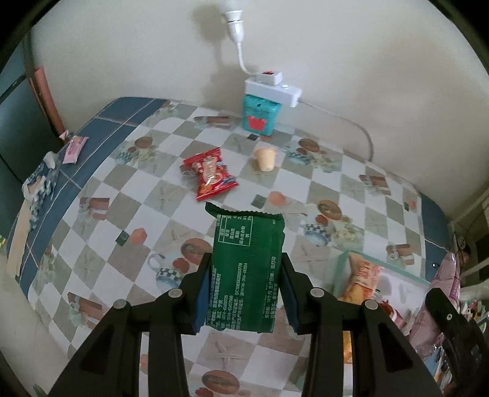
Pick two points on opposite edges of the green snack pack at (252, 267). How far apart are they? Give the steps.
True span ≈ 3.7 cm
Edges: (212, 266), (279, 269)
Span in the image = √((279 − 212)² + (269 − 266)²) = 67 px
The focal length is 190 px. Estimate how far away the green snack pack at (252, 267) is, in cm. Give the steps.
Distance = focal length × true span ÷ span in the image = 190 × 3.7 ÷ 67 = 10.5 cm
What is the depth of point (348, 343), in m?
0.16
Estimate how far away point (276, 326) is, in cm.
22.3
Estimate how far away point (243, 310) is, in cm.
9.1
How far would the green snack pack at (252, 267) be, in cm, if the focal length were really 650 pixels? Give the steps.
Distance = focal length × true span ÷ span in the image = 650 × 3.7 ÷ 67 = 35.9 cm
